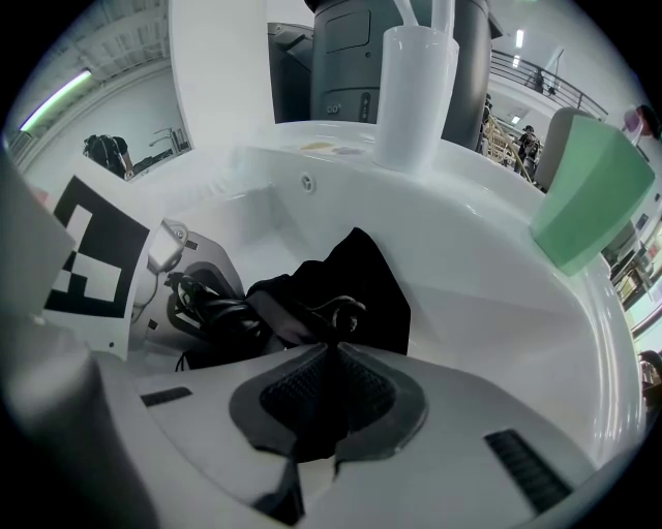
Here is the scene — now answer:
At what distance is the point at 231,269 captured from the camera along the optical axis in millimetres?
150

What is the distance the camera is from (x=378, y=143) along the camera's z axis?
0.355 feet

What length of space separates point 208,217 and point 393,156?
0.806 feet

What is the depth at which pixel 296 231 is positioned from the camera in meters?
0.24

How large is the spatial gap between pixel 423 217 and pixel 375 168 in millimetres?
56

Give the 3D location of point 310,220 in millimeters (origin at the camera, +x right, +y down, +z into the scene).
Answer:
(-30, -59, 201)

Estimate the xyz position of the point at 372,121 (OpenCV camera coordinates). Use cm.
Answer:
(10.6, -39.0, 32.8)

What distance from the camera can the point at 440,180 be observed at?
0.11 m

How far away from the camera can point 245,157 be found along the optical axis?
0.26 metres

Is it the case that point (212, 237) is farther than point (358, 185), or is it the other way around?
point (212, 237)

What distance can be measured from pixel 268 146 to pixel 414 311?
0.31m

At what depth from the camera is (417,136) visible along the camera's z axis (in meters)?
0.09

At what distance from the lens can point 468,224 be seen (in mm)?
81

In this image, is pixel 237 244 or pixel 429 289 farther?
pixel 237 244

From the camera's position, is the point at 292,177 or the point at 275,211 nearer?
the point at 292,177

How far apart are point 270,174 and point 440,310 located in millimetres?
288

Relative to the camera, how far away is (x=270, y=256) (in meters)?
0.24
